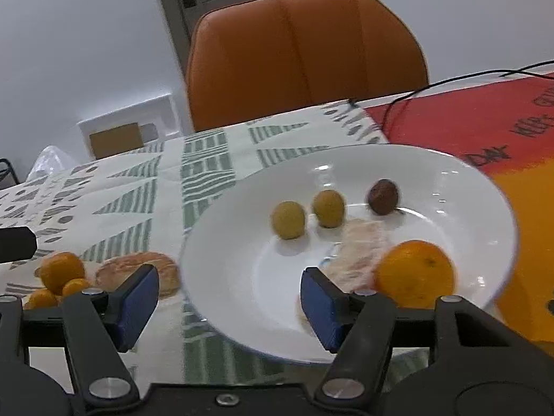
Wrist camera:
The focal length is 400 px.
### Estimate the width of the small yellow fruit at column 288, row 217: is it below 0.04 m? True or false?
true

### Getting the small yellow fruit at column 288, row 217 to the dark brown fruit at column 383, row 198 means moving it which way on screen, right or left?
right

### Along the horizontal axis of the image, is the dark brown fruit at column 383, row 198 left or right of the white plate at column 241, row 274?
right

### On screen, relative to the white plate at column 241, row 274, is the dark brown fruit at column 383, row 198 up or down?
up

